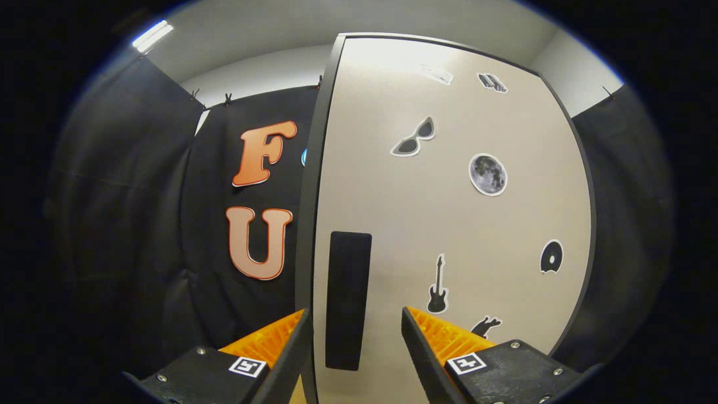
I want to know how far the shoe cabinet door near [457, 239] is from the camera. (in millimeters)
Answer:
182 millimeters
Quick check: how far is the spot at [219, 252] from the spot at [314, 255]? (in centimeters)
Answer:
79.5 centimeters
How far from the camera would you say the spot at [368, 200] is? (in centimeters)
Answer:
19.6 centimeters
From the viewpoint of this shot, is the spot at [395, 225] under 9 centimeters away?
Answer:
No
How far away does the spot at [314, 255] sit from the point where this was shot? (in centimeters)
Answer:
19.2 centimeters
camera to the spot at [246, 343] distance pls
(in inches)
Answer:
3.0 inches
